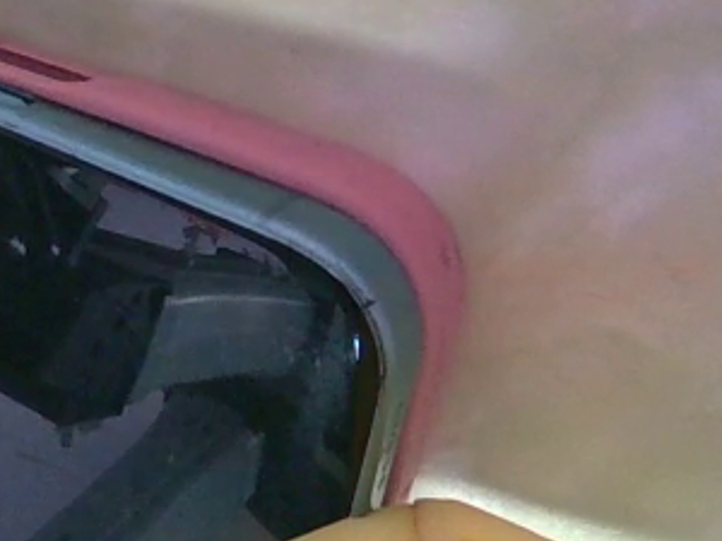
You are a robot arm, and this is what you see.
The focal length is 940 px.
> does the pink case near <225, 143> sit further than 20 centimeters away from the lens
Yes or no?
No.
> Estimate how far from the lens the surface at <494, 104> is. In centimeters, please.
8.5
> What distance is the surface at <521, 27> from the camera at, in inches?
3.2
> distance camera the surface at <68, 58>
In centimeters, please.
10.1
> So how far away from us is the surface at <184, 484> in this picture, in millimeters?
101
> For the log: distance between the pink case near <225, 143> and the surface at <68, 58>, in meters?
0.025
